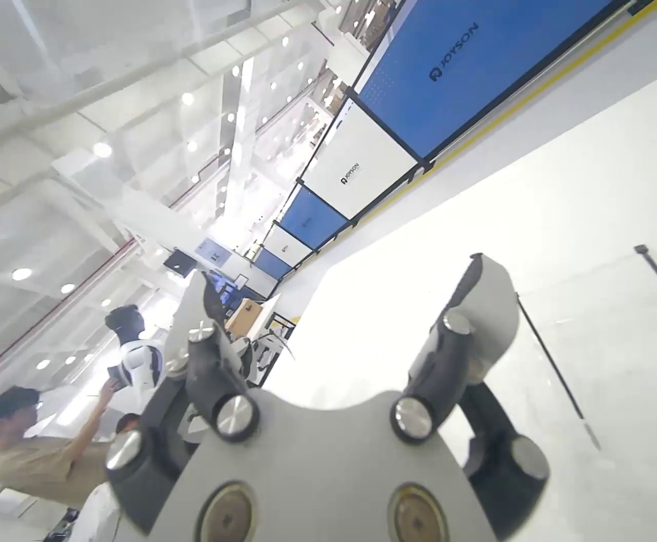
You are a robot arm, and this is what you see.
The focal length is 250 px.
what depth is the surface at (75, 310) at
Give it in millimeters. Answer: 4787
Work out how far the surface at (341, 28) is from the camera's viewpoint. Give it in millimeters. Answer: 4943
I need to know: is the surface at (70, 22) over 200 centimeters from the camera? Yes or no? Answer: Yes
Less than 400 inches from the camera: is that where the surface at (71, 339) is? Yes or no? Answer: Yes
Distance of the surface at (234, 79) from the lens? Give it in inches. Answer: 183
